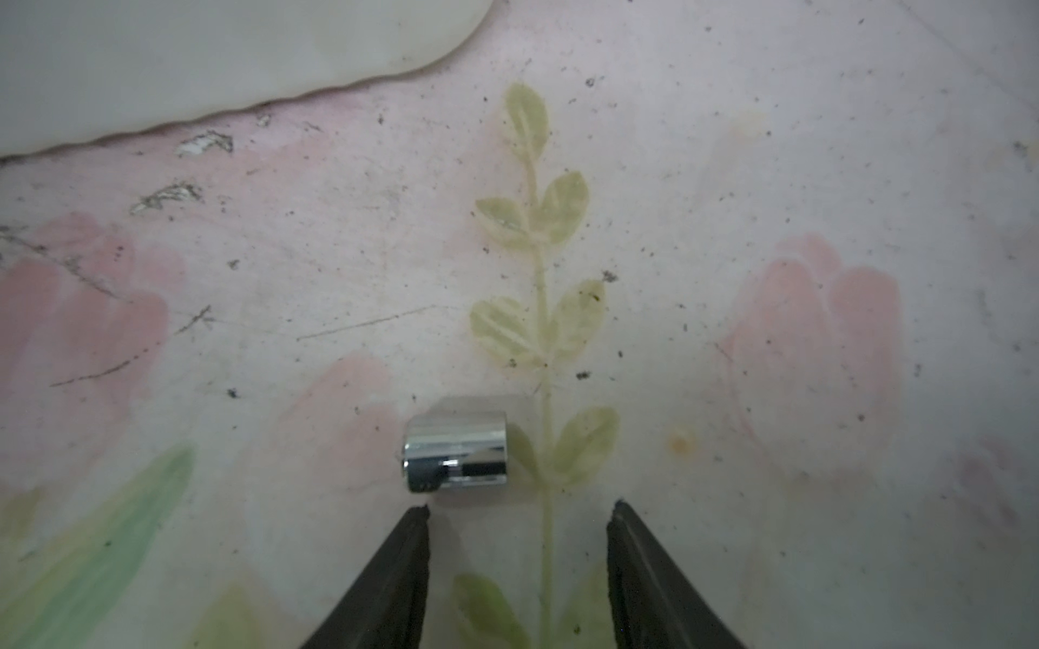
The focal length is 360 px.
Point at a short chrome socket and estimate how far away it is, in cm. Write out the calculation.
Pixel: (455, 452)
Edge pixels: (402, 452), (507, 449)
Span in the image = sqrt((507 - 402)^2 + (452 - 449)^2) = 105 px
True span: about 2.8 cm
Depth = focal length * true span / span in the image = 360 * 2.8 / 105 = 9.6 cm
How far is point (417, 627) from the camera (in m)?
0.08
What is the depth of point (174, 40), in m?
0.12
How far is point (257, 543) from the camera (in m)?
0.10
